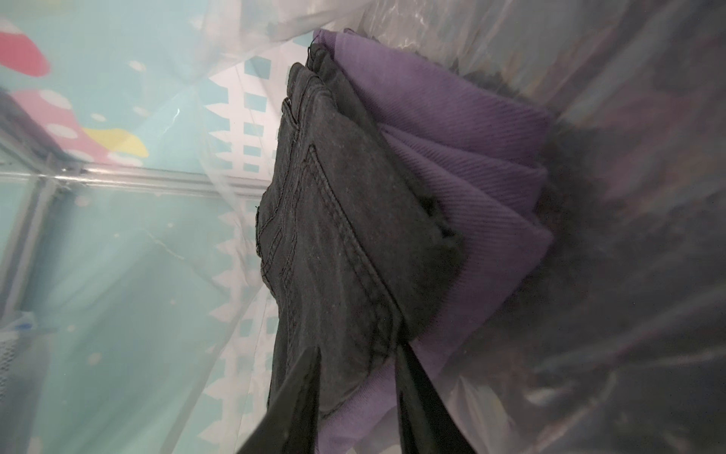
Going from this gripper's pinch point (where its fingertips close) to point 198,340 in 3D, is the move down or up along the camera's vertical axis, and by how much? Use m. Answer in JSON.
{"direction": "down", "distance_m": 0.154}

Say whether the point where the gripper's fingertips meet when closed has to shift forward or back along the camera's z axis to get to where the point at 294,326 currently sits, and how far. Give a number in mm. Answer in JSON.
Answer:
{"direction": "forward", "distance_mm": 86}

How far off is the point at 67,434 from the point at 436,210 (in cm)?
60.3

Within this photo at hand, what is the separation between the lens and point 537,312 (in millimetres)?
86

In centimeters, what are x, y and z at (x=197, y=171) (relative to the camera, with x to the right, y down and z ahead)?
(-32.6, -9.1, 51.7)

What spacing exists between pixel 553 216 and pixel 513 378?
56 mm

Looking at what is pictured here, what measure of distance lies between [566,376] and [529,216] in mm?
47

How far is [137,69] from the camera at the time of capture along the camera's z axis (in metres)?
0.309

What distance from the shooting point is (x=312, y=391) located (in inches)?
3.14

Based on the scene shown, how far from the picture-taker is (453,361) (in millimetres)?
118

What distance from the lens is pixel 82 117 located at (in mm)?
367

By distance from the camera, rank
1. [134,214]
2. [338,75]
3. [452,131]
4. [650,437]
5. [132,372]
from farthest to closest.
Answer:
[134,214] → [132,372] → [338,75] → [452,131] → [650,437]

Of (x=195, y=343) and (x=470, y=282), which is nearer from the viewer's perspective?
(x=470, y=282)

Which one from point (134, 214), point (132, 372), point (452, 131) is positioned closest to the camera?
point (452, 131)

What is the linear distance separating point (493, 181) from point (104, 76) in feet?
1.478

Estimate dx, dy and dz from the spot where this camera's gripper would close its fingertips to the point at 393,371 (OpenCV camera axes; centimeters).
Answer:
(1.5, 0.9, 1.2)

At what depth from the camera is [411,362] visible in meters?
0.080

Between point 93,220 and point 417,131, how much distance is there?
1.980ft

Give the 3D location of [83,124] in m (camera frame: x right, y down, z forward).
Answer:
(-0.411, -0.133, 0.379)

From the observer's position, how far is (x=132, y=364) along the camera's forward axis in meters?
0.417

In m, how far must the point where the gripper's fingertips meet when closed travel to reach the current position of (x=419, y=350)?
0.023

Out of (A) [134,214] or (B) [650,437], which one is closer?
(B) [650,437]

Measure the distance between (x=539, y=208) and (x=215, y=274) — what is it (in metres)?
0.552

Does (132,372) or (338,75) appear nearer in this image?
(338,75)

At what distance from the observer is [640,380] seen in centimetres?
6.3

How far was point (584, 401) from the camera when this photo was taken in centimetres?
7.3

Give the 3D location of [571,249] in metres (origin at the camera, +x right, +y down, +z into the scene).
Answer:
(0.065, 0.009, 0.077)
